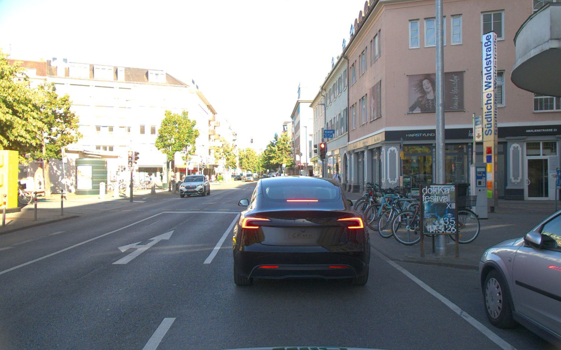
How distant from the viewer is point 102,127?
259ft

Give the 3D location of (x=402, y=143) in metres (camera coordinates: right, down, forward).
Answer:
(6.30, -1.48, 25.23)

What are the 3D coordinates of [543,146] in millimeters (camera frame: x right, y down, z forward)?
(13625, -1291, 24931)

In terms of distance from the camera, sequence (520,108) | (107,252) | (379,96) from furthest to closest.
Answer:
(379,96) > (520,108) > (107,252)

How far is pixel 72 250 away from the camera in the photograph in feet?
31.9

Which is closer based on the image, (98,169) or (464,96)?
(464,96)

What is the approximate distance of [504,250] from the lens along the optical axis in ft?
15.7

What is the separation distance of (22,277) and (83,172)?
31.1m

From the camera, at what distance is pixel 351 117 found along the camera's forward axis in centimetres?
3910

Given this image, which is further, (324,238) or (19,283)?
(19,283)

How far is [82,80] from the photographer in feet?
255

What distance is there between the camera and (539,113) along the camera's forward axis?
24.9 m

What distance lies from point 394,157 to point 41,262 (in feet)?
71.0

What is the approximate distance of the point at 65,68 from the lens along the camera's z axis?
77.1 meters

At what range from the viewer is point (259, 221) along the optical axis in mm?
5765

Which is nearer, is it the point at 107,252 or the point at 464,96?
the point at 107,252

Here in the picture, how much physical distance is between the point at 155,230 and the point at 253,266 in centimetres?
808

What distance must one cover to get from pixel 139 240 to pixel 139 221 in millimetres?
4863

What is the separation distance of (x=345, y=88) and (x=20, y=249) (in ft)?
113

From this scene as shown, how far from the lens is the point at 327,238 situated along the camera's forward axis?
5.65m

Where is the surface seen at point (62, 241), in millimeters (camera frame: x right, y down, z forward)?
(-5377, 1583, 11373)

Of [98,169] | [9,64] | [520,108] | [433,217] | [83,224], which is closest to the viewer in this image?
[433,217]

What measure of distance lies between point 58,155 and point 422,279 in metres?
32.6
